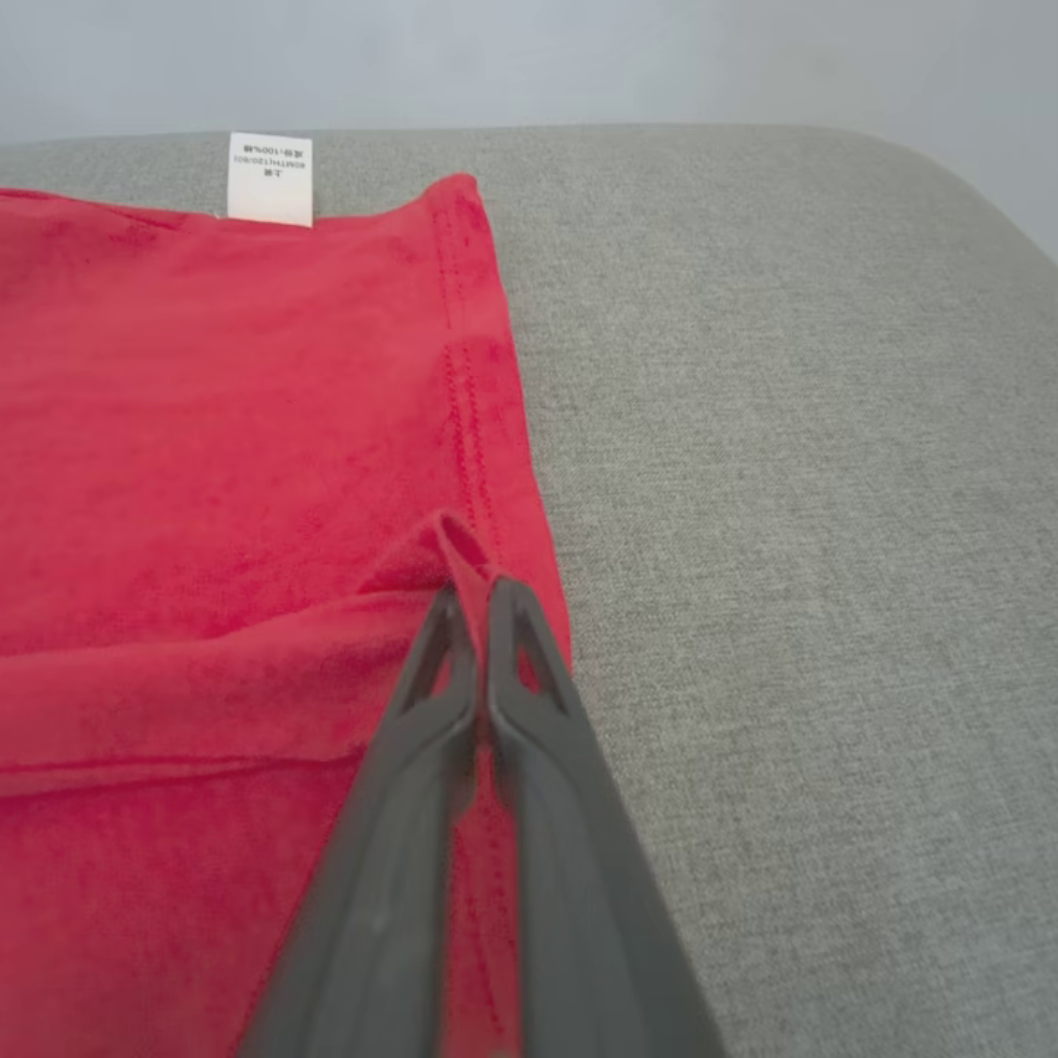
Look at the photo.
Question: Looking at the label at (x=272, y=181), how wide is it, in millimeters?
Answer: ~26 millimeters.

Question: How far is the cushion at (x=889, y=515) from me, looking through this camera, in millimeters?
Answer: ~185 millimeters.

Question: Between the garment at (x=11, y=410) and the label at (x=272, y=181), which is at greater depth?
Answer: The label.

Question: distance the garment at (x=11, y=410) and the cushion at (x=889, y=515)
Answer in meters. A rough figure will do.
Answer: ~0.22 meters.

